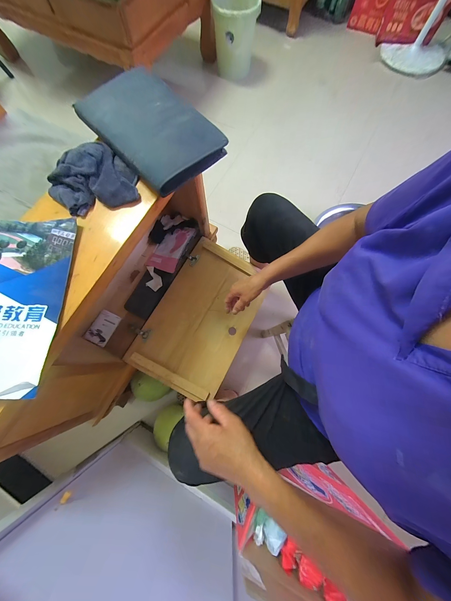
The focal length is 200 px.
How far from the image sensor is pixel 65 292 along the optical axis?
1.075 feet

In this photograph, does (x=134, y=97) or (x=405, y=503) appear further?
(x=134, y=97)

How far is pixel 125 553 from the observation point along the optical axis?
393 millimetres

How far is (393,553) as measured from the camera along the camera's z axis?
0.23 metres

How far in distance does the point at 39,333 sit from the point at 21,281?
9.9 centimetres

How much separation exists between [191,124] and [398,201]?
0.36m

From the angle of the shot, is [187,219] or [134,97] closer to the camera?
[134,97]

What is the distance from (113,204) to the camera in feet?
1.19

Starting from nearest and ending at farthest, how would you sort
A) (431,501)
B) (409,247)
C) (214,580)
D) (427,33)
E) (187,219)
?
(431,501)
(409,247)
(214,580)
(187,219)
(427,33)

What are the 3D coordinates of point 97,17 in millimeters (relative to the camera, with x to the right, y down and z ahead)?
(-532, -1182, 853)

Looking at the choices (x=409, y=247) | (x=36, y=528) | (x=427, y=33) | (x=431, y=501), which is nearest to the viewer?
(x=431, y=501)

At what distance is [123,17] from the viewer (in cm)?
78.5

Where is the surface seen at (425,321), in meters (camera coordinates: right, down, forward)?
(0.155, 0.017, 0.159)

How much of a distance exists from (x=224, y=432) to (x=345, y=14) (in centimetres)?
273.6

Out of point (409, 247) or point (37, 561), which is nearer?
point (409, 247)

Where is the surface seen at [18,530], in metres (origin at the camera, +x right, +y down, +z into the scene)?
(-0.326, 0.362, 0.322)

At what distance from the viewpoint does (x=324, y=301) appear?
28.7 centimetres

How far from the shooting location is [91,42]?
0.99 metres

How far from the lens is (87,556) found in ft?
1.15

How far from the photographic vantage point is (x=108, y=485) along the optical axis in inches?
18.84

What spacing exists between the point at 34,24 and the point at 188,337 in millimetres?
1887

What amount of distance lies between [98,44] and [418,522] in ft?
5.83

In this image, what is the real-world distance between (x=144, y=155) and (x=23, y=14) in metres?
1.68
